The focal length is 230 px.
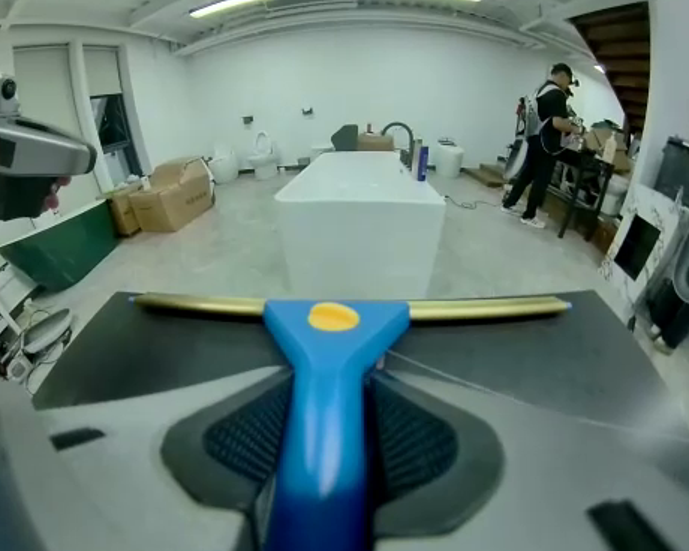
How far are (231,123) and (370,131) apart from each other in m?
2.500

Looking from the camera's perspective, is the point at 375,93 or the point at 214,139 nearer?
the point at 375,93

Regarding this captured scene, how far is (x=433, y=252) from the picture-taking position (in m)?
0.985

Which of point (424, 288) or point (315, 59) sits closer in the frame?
point (424, 288)

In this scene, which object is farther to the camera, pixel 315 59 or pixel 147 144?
pixel 315 59

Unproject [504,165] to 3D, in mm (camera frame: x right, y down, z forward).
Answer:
(2956, -1973, 3408)

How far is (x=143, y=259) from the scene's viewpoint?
1.618m

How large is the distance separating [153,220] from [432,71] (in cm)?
443.7

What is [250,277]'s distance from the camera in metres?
1.457

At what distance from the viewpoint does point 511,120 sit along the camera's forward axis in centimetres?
298.8

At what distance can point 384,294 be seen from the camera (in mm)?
1163

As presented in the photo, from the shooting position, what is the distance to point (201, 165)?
2.162 meters

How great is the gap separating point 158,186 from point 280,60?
110.29 inches

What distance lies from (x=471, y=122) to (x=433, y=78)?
979 millimetres

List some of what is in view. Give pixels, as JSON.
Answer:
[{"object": "squeegee", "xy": [319, 375]}]

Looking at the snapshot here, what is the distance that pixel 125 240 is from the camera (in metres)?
1.918

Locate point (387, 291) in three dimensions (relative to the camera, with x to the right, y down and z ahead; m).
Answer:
(0.219, 0.082, 1.151)

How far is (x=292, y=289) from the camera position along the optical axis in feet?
4.042
